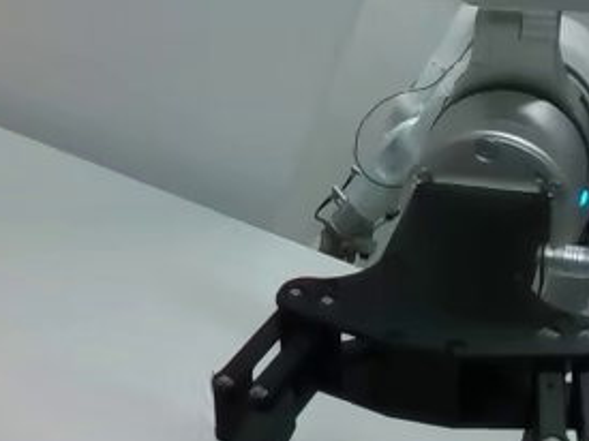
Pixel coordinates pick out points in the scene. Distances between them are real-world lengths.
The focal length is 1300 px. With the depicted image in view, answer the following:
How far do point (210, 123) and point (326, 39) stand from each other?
9.3cm

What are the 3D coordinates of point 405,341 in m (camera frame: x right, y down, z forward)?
(0.030, 0.033, 0.366)

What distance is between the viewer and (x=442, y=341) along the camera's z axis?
14.41 inches

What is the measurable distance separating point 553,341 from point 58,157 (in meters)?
0.495

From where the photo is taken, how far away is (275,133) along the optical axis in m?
0.854

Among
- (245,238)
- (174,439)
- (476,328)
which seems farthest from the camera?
(245,238)

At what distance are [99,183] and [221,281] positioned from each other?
0.130 metres

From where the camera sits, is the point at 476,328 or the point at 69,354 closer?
the point at 476,328

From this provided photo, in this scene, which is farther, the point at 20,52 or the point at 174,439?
the point at 20,52

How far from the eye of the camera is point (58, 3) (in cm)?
83.2

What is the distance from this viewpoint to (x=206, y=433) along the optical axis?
52.9 centimetres

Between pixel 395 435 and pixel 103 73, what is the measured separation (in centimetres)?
35.3

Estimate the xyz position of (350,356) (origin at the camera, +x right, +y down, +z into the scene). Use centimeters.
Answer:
(1.6, 3.8, 37.4)

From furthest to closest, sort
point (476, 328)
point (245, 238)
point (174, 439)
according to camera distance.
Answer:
point (245, 238), point (174, 439), point (476, 328)

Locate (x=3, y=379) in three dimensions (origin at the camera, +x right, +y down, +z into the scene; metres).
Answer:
(-0.112, 0.062, 0.503)

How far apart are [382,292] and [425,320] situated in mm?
18

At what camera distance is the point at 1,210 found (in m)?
0.675

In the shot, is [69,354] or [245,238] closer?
[69,354]

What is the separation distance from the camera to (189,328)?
62.5 cm

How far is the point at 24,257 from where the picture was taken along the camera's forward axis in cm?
62.7

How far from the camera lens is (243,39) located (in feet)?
2.747

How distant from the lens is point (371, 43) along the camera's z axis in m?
2.593

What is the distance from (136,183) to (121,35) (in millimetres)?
100
